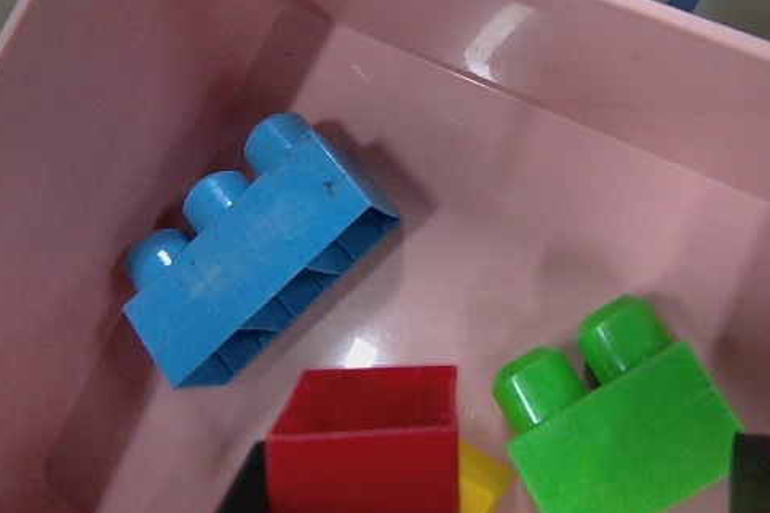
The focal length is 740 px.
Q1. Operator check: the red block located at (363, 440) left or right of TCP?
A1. left

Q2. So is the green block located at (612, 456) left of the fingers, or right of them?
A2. Hmm, right.

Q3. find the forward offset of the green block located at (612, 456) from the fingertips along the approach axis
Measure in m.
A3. It's 0.053 meters.

